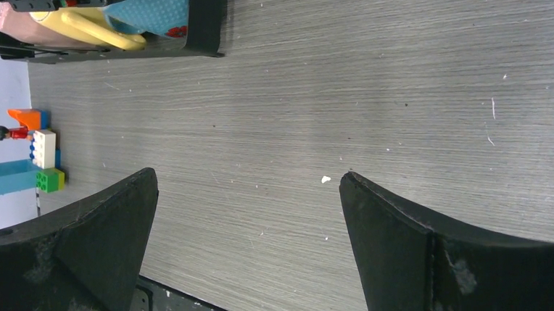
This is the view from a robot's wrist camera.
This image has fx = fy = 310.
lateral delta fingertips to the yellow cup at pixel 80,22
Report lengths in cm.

17.7 centimetres left.

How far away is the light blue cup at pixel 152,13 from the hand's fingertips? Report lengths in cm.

Roughly 21.7 centimetres.

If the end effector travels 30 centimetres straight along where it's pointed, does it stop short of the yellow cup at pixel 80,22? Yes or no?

No.

